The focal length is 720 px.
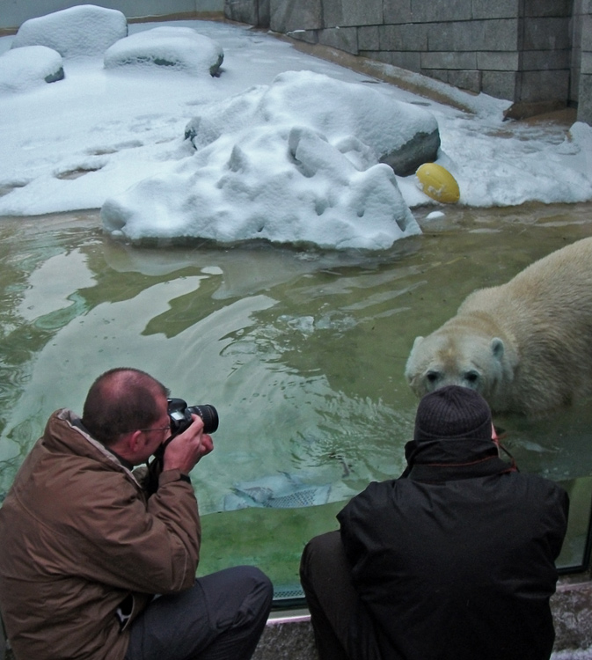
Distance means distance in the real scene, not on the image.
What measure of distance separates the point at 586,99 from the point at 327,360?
5.82 m

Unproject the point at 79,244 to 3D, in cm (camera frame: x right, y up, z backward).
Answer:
(-173, 68, -575)

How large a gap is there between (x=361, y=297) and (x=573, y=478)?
2.17 meters

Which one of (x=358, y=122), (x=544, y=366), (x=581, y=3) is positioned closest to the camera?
(x=544, y=366)

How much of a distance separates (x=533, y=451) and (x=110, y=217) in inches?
163

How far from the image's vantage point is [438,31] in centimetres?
1028

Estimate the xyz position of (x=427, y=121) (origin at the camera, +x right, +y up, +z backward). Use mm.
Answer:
(1297, 2059, -7133)

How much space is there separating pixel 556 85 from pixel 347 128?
13.2 ft

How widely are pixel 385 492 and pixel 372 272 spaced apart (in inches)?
139

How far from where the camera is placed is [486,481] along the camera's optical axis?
5.00 feet

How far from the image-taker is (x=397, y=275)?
16.0ft

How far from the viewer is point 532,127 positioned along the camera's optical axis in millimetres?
8867

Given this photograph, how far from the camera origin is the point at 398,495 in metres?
1.51

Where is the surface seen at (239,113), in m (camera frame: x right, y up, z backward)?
(-0.56, 2.16, -7.18)

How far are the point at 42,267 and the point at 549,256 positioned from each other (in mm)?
3480

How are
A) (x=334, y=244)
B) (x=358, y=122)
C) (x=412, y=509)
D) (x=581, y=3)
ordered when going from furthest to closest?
(x=581, y=3)
(x=358, y=122)
(x=334, y=244)
(x=412, y=509)

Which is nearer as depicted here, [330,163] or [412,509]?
[412,509]

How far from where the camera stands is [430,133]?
23.4 ft

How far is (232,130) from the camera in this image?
7.06 meters

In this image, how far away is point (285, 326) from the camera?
4160mm

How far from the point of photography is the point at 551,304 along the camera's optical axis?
3.22 meters

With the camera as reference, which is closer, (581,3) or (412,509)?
(412,509)

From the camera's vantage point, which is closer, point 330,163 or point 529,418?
point 529,418
